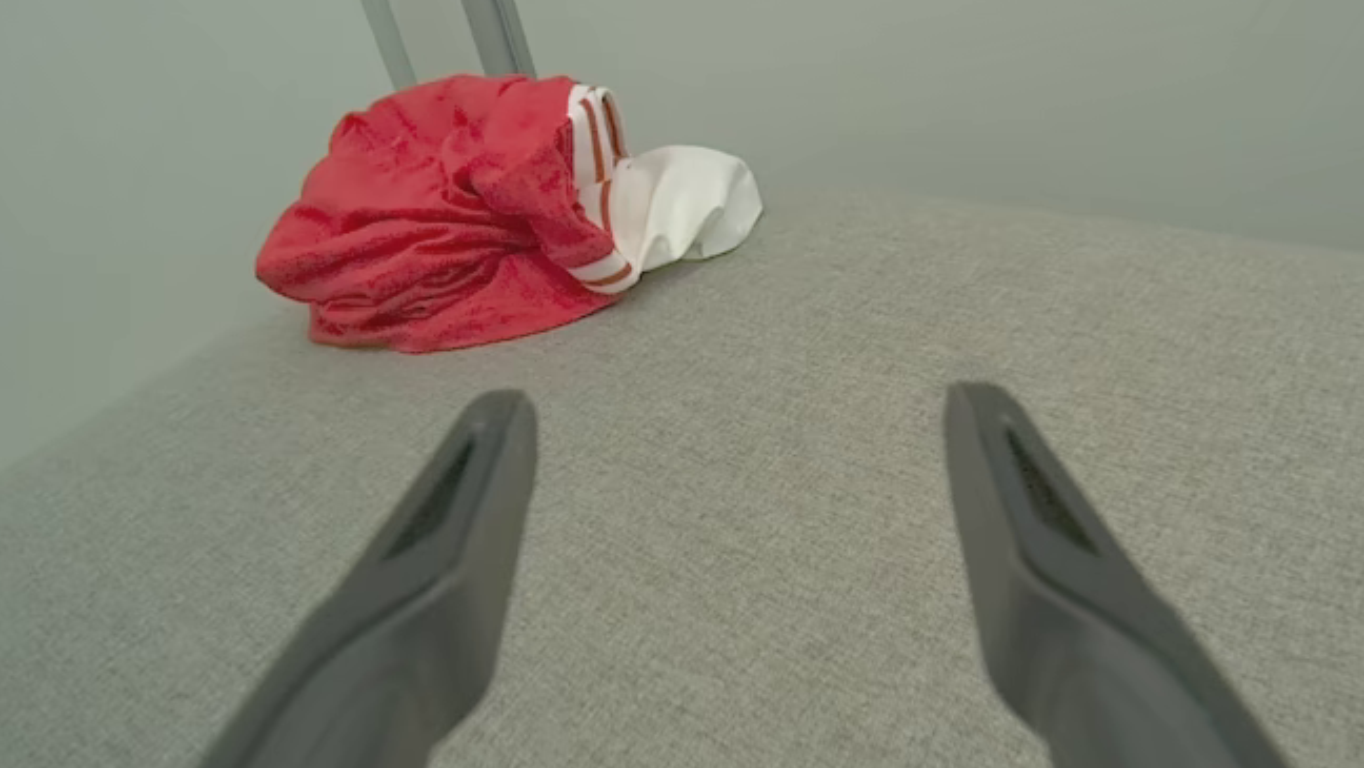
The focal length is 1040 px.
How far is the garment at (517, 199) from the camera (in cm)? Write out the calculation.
Physical size ≈ 20.2 cm
Endpoints: (261, 251), (729, 157)
Apparent size = √((729 - 261)² + (251 - 157)²) = 477 px
Depth = focal length × physical size / apparent size = 1040 × 20.2 / 477 = 44.0 cm
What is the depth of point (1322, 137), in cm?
60.7
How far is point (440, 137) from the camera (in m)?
0.49
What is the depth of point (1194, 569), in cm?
24.0
